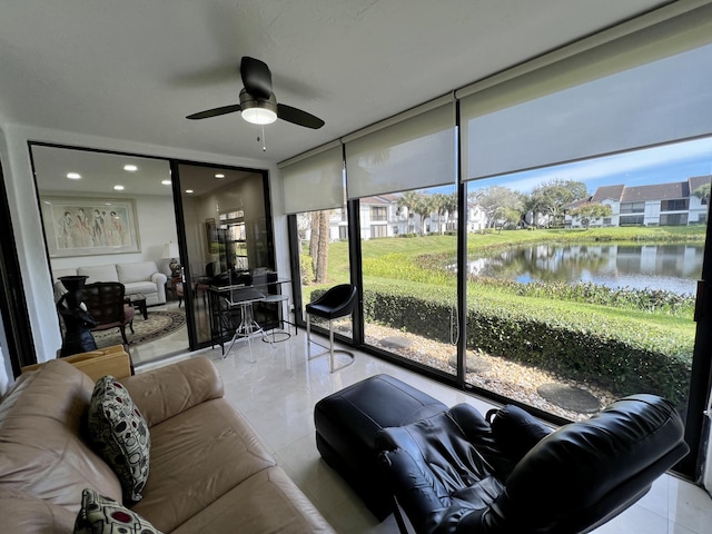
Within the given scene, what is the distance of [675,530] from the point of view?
1386 mm

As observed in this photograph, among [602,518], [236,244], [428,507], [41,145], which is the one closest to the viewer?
[602,518]

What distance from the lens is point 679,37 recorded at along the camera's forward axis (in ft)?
4.80

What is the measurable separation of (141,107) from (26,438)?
240 centimetres

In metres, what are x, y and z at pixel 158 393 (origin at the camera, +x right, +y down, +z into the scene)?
(-1.21, 0.78, 1.77)

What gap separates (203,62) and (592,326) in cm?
310

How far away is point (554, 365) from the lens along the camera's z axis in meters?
2.22

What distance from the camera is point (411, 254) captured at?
3.10m

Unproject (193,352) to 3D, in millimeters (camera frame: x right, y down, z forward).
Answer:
(-2113, 1103, 3734)

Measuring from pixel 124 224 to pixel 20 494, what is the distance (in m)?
6.26

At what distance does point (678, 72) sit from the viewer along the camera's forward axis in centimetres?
148

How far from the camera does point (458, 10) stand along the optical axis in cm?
145

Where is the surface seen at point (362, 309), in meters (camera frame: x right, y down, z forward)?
(0.08, 0.53, 3.58)

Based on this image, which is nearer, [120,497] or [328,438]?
[120,497]

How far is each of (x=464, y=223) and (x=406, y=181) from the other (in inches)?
26.4

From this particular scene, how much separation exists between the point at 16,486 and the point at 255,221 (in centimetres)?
376

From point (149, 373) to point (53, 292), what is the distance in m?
1.97

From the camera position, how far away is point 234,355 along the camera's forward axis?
11.8 feet

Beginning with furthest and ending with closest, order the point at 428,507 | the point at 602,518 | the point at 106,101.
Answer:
the point at 106,101 → the point at 428,507 → the point at 602,518

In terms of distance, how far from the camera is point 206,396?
1.88 m

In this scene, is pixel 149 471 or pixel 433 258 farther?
pixel 433 258

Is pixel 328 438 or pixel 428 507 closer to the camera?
pixel 428 507

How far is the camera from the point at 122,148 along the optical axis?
3.10 meters
